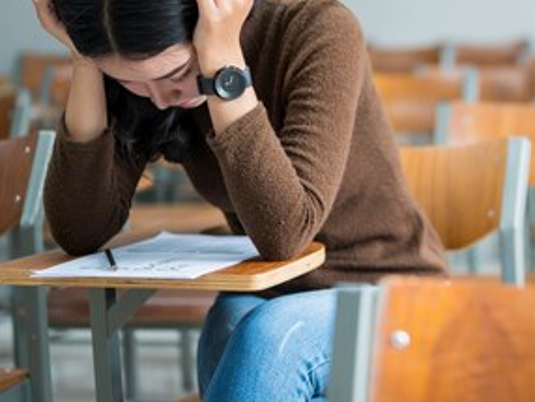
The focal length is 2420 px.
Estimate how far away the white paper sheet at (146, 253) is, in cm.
288.7
